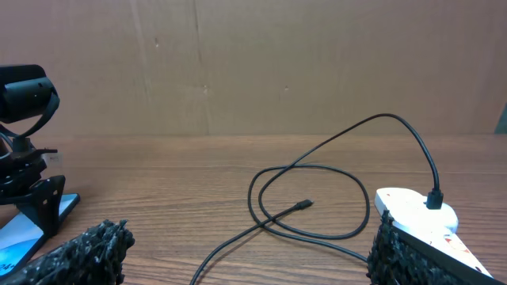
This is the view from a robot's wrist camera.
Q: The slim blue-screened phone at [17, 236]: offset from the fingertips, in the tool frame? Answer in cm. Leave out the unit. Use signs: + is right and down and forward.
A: [-32.4, 19.4, 19.1]
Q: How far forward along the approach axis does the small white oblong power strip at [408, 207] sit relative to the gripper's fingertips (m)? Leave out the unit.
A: 0.167
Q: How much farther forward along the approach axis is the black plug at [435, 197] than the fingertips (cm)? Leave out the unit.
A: 15.9
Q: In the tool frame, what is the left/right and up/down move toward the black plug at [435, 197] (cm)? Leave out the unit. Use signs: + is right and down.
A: [20.1, 10.1]
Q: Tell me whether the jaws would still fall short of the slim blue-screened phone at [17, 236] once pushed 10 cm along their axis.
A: yes
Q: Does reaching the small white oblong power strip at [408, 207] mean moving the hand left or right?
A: right
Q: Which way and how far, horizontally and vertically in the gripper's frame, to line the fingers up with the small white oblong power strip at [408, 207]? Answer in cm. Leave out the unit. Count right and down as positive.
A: [18.2, 12.2]
